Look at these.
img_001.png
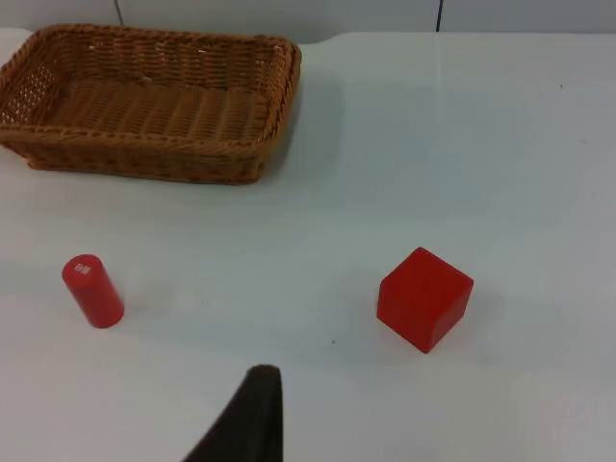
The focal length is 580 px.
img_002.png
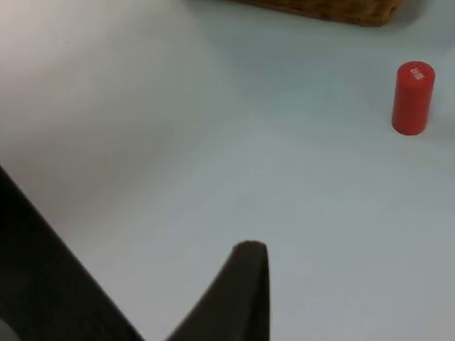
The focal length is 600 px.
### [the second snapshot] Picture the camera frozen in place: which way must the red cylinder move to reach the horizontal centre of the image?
left

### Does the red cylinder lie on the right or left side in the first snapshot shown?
left

